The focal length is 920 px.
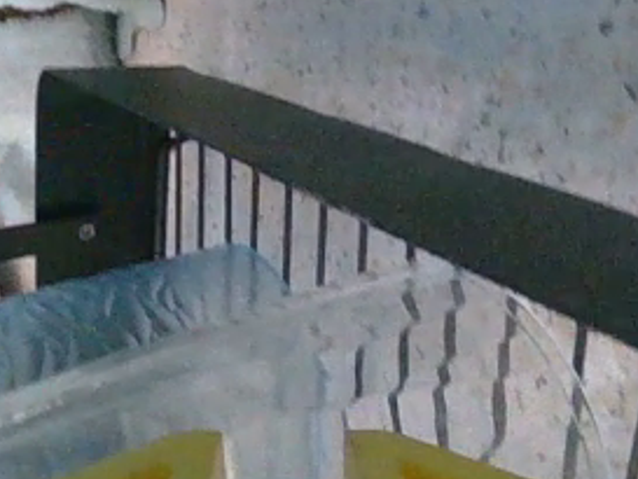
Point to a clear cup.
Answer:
[150, 384]

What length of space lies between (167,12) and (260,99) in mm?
88

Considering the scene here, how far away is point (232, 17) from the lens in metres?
0.322

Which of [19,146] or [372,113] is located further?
[19,146]

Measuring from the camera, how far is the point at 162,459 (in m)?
0.084

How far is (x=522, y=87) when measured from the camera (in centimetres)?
21.6

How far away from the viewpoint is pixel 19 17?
355 millimetres

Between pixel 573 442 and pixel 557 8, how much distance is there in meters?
0.101

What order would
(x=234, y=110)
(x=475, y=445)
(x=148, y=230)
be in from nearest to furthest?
(x=475, y=445) < (x=234, y=110) < (x=148, y=230)

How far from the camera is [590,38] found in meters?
0.198

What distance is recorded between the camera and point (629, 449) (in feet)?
0.687

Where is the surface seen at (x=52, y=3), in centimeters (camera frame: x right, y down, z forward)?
(-10.5, -9.3, 34.8)

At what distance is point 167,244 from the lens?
381 millimetres

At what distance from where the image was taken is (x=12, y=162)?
39.5cm

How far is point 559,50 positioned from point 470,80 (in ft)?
0.096

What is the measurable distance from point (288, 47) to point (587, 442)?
15.1 centimetres

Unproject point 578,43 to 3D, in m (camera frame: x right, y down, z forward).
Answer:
(0.057, -0.043, 0.200)

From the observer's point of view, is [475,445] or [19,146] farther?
[19,146]
